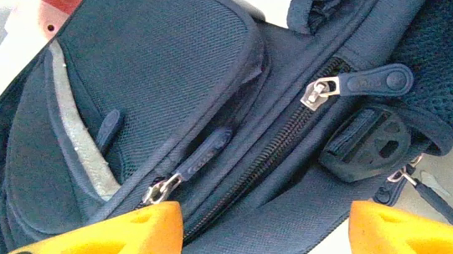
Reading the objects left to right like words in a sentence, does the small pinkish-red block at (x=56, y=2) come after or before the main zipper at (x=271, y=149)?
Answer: Before
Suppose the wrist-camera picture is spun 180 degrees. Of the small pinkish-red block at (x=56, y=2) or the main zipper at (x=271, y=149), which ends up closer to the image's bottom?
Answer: The small pinkish-red block
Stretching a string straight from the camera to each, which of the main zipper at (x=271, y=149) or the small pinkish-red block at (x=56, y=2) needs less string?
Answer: The main zipper
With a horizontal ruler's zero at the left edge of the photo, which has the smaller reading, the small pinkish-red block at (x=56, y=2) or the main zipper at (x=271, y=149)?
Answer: The small pinkish-red block
